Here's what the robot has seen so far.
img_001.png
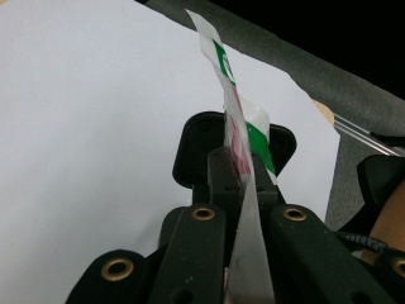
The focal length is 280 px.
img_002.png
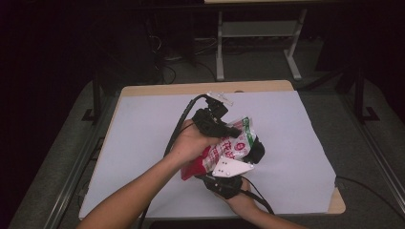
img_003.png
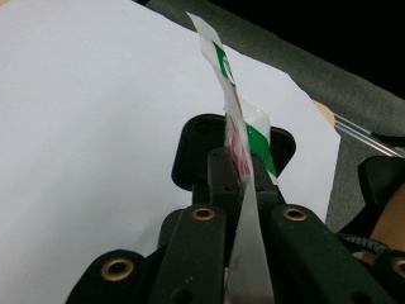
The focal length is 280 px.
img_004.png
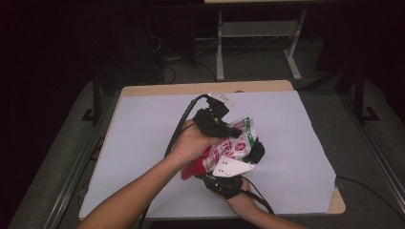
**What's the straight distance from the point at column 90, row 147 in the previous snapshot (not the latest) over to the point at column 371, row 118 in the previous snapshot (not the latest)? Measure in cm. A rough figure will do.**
146

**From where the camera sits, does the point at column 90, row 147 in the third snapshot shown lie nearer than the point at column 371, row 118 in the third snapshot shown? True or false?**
True.

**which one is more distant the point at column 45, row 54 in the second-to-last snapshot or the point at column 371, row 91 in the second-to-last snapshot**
point at column 371, row 91 in the second-to-last snapshot

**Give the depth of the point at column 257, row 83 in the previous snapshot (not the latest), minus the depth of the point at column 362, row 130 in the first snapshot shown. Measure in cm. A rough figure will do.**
-90

